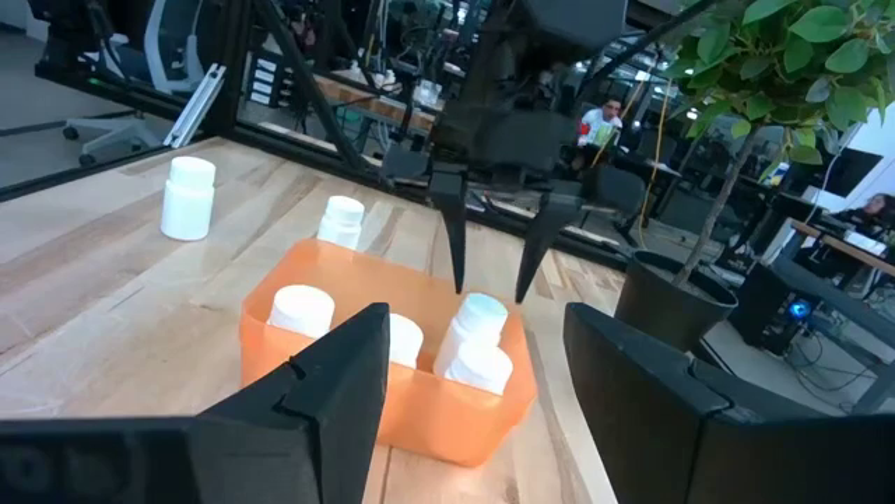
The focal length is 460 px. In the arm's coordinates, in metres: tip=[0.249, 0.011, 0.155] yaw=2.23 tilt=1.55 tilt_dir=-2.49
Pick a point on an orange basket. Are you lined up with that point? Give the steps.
Orange basket: at (449, 420)
Where the gripper would land if lowered vertically: below the image
Error right in the image: about 0.033 m
Error up in the image: about 0.125 m
Image right, in the arm's axes = (cos(yaw), sin(yaw)) = (cos(2.23), sin(2.23)) = (-0.612, 0.790)
Image up, in the arm's axes = (-sin(yaw), cos(yaw)) = (-0.790, -0.612)
Move = error right * image right + error up * image up = 0.033 * (-0.612, 0.790) + 0.125 * (-0.790, -0.612) = (-0.119, -0.050) m
New position = tip + move = (0.249, 0.011) + (-0.119, -0.050) = (0.130, -0.039) m
Length of the move = sqrt((-0.119)^2 + (-0.050)^2) = 0.129 m
Lined up (within 0.02 m)? 0.129 >= 0.02, so no
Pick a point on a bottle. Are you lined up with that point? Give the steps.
Bottle: at (188, 203)
Where the gripper would land if lowered vertically: below the image
Error right in the image: about -0.215 m
Error up in the image: about 0.299 m
Image right, in the arm's axes = (cos(yaw), sin(yaw)) = (cos(2.23), sin(2.23)) = (-0.612, 0.790)
Image up, in the arm's axes = (-sin(yaw), cos(yaw)) = (-0.790, -0.612)
Move = error right * image right + error up * image up = -0.215 * (-0.612, 0.790) + 0.299 * (-0.790, -0.612) = (-0.105, -0.353) m
New position = tip + move = (0.249, 0.011) + (-0.105, -0.353) = (0.144, -0.342) m
Length of the move = sqrt((-0.105)^2 + (-0.353)^2) = 0.368 m
Lined up (within 0.02 m)? 0.368 >= 0.02, so no
